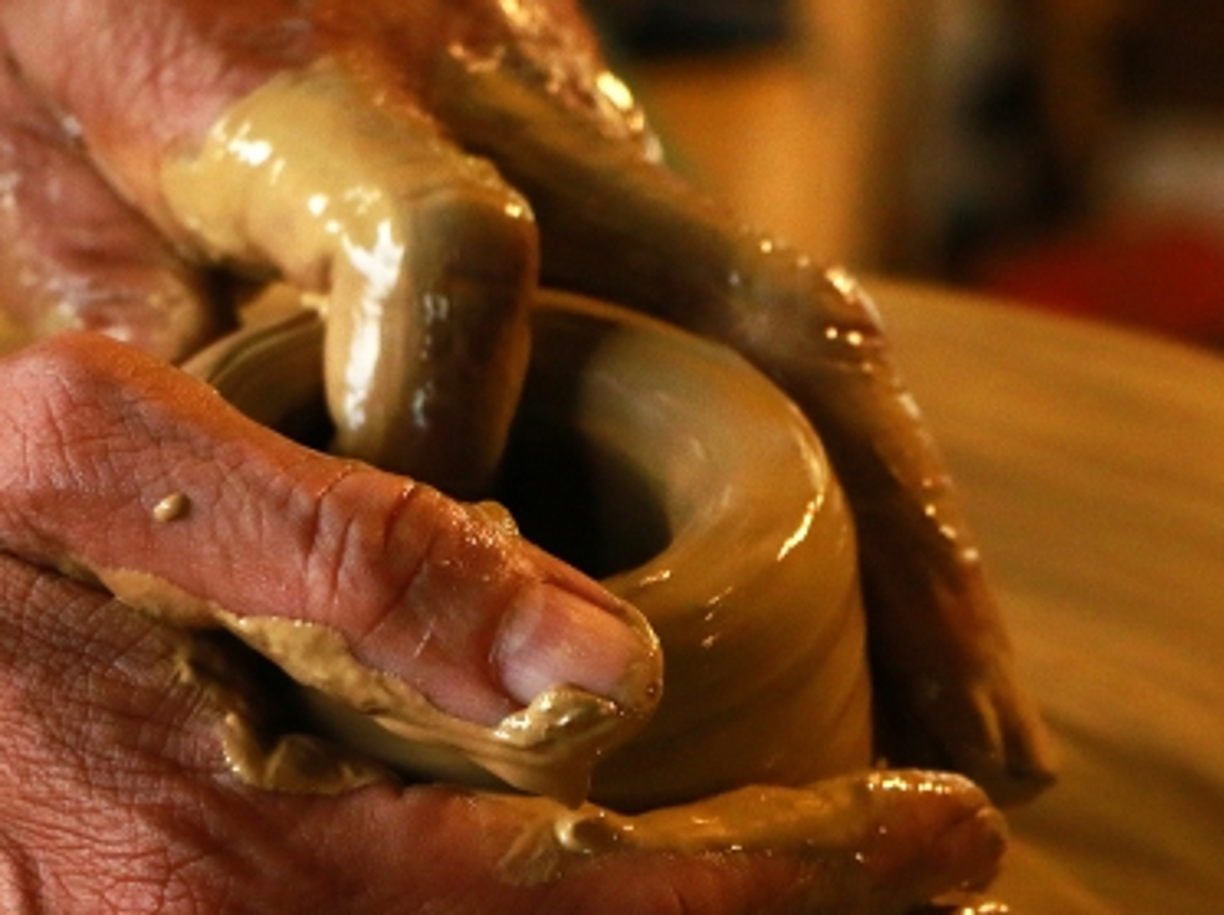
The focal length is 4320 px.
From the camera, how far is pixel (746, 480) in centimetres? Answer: ~52.6 centimeters
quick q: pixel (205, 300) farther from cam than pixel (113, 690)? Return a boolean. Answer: True
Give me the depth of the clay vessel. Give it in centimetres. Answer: ~55.2 centimeters
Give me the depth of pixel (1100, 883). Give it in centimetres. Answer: ~62.0 centimeters
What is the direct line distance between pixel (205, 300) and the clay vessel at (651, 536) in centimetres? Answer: ~8.6 centimeters
